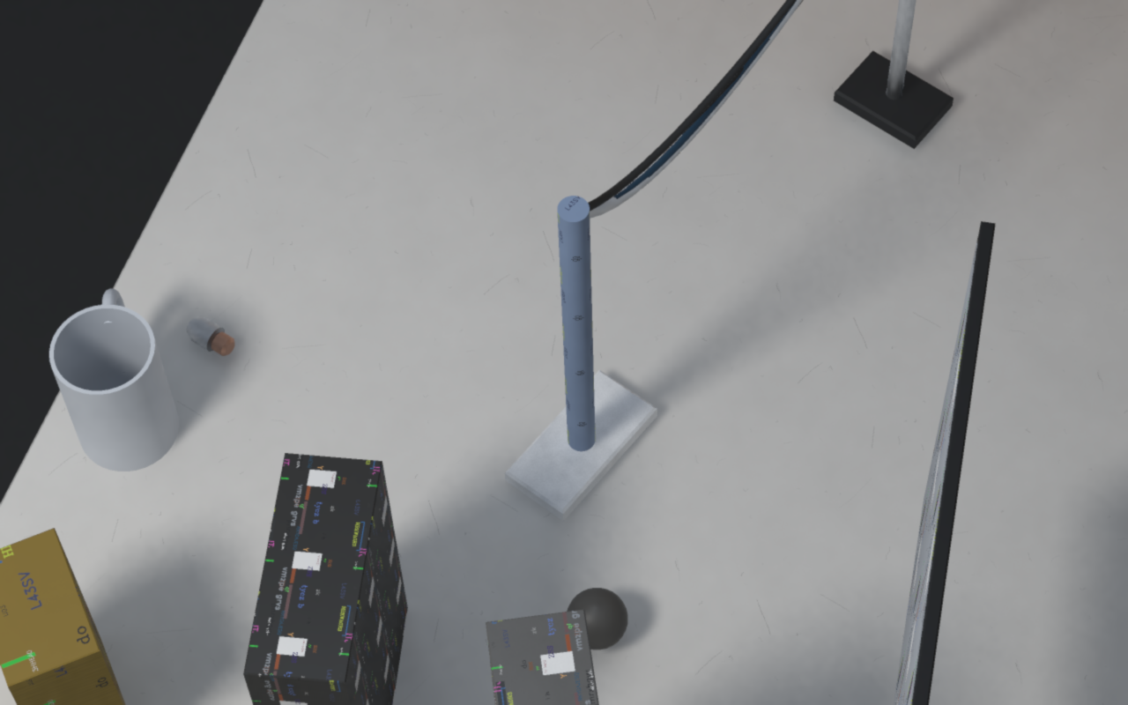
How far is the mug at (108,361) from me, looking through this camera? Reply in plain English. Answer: Somewhere near 1.85 m.
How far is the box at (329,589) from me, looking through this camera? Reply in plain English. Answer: Somewhere near 1.55 m.
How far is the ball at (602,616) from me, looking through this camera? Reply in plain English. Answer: Somewhere near 1.73 m.
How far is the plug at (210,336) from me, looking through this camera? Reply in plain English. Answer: Somewhere near 1.88 m.
